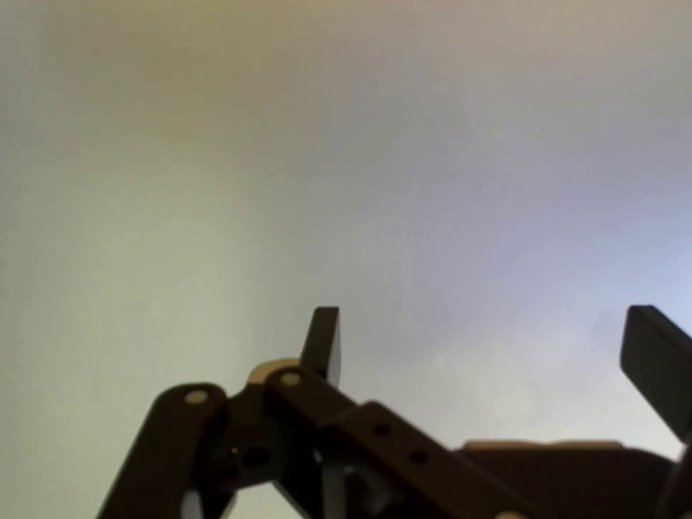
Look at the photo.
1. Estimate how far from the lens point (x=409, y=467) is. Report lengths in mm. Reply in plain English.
81 millimeters or so.
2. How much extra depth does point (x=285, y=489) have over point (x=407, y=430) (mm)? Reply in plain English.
It's 24 millimeters farther away.
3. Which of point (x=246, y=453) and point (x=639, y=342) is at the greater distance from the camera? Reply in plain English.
Point (x=639, y=342) is the more distant one.
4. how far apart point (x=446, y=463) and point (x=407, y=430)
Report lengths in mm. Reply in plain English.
~11 millimeters
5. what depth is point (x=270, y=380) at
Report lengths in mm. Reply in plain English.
Its depth is about 115 millimeters.
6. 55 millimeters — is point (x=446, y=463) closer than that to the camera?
No.
